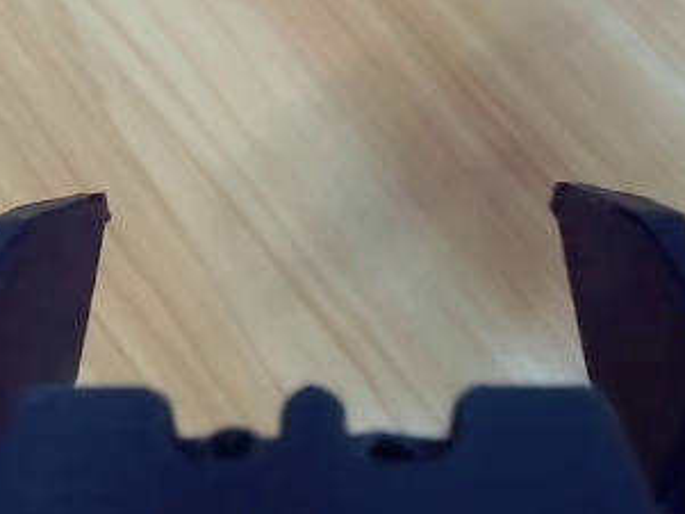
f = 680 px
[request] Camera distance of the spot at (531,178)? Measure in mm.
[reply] 220 millimetres
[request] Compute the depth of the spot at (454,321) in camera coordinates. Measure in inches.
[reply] 8.8 inches
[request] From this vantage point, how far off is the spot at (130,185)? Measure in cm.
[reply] 24.2 centimetres
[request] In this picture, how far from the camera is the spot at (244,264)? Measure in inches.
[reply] 9.2 inches
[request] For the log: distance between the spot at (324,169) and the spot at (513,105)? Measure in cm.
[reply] 6.6 centimetres
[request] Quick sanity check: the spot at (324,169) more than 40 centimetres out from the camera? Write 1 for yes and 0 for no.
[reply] 0
